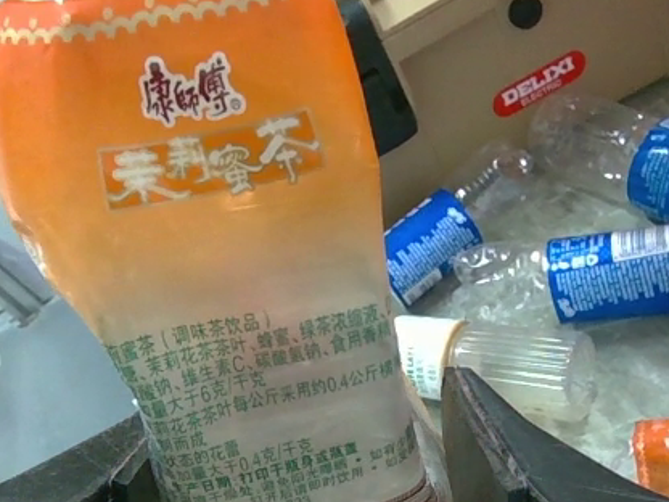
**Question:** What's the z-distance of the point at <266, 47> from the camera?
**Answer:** 9 cm

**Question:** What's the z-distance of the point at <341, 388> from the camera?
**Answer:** 10 cm

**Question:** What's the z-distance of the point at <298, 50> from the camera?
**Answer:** 9 cm

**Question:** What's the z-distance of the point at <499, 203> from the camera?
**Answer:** 51 cm

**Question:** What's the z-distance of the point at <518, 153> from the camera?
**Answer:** 51 cm

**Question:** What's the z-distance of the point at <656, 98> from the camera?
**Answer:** 57 cm

